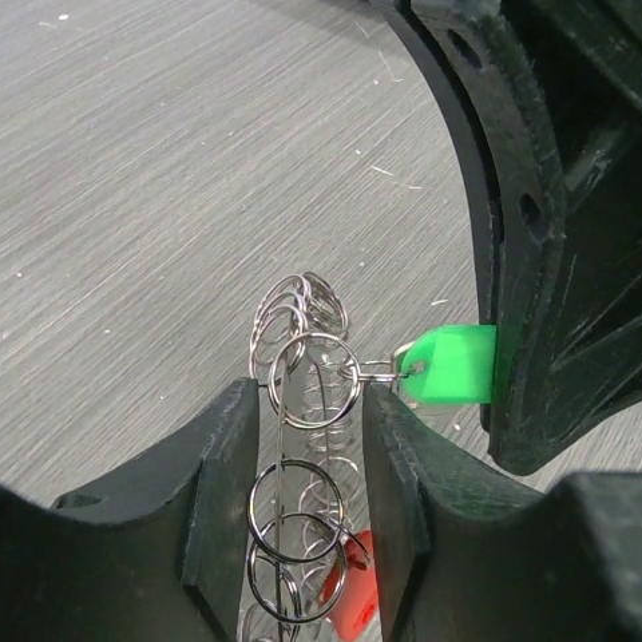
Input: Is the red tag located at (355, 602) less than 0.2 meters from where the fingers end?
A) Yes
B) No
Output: A) Yes
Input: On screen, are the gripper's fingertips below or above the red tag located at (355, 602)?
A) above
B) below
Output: A) above
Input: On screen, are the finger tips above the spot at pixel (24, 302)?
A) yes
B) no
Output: B) no
